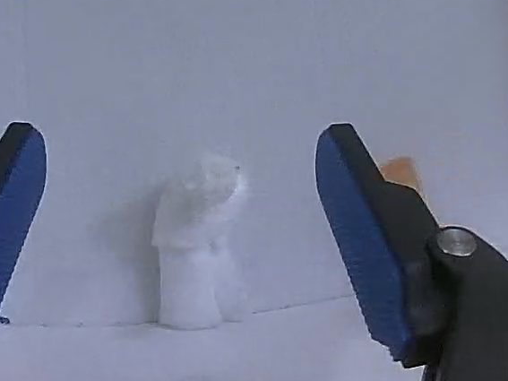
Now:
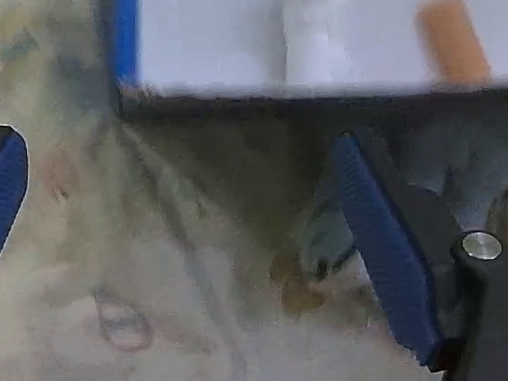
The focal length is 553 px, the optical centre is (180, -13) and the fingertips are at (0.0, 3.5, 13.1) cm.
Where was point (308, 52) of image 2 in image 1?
[186, 276]
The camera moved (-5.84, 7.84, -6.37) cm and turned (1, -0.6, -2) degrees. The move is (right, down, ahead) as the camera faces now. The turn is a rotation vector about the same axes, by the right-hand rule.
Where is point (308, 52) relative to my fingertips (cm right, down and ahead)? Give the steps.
Same point in image 1: (186, 276)
Lens distortion: too large to triangulate
Depth by eye ≈ 24.7 cm
Right of the camera = (x - centre x) × depth / focal length = (308 - 180) × 24.7 / 553 = 5.7 cm
Down from the camera = (y - centre y) × depth / focal length = (52 - (-13)) × 24.7 / 553 = 2.9 cm
From the fingertips = (right, down, depth) - fingertips = (5.7, 2.9, 24.7) - (0.0, 3.5, 13.1) = (5.7, -0.6, 11.6) cm
Would closing now pinch that exact spot? no
